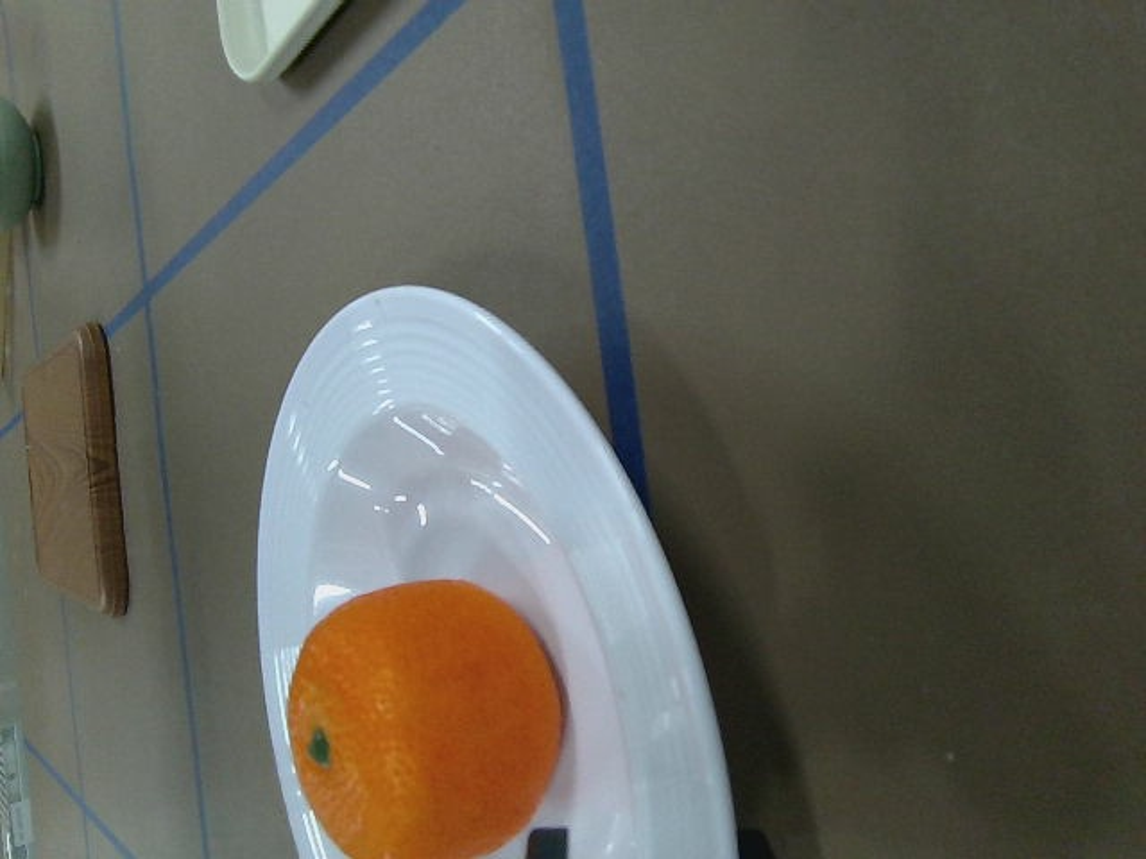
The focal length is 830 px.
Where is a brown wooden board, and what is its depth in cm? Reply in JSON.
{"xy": [68, 407], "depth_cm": 64.1}
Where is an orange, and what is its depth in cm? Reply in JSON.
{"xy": [423, 707], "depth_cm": 17.9}
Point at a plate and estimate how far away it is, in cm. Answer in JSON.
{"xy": [436, 455], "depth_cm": 22.7}
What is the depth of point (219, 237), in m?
0.40
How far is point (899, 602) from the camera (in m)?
0.15
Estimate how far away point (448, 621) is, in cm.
19.8
